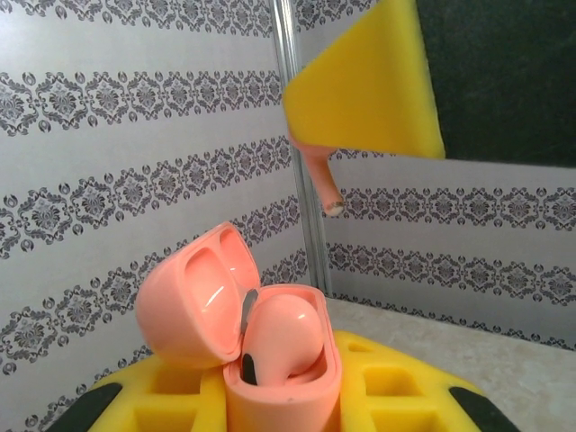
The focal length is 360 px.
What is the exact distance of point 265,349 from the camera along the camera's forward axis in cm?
6.1

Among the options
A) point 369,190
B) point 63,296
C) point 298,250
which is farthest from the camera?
point 298,250

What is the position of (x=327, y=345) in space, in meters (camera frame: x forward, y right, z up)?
(0.067, 0.009, -0.024)

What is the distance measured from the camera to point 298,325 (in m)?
0.06

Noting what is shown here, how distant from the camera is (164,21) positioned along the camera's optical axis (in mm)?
548

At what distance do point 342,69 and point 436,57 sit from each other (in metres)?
0.02

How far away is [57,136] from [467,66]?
0.50m

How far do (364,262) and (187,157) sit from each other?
45.2 centimetres

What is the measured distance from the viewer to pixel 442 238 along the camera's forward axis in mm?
677

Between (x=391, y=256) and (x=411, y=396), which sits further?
(x=391, y=256)

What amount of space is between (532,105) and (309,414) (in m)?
0.07

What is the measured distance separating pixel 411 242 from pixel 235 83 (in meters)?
0.47

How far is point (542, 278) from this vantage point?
589 millimetres

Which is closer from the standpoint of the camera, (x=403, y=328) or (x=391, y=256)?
(x=403, y=328)

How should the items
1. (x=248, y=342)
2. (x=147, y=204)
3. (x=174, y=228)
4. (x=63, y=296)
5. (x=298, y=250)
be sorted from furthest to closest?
(x=298, y=250), (x=174, y=228), (x=147, y=204), (x=63, y=296), (x=248, y=342)

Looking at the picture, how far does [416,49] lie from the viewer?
0.223 feet

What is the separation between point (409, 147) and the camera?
0.07m

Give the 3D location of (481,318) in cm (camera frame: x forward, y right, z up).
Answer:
(67.4, 38.2, -19.0)

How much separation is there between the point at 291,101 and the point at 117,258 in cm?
49.2

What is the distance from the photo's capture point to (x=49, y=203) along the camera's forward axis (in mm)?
442

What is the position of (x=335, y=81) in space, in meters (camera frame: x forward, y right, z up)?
(0.081, 0.012, 0.031)

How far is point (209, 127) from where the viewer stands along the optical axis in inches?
24.61

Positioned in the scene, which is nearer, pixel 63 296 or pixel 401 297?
pixel 63 296
